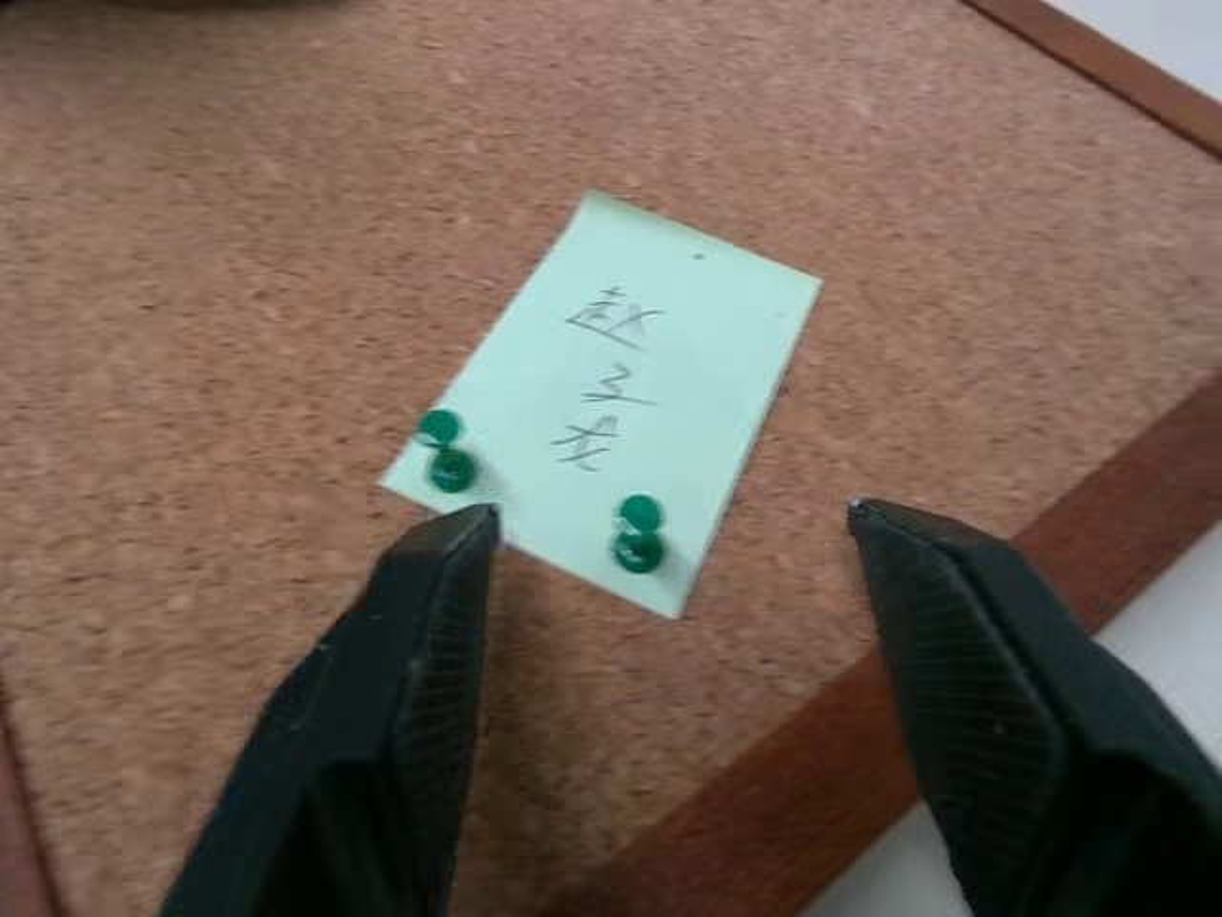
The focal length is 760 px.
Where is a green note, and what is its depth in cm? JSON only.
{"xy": [623, 392], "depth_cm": 13.1}
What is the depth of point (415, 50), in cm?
18.0
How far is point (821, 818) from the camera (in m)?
0.097
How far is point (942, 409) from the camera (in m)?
0.135
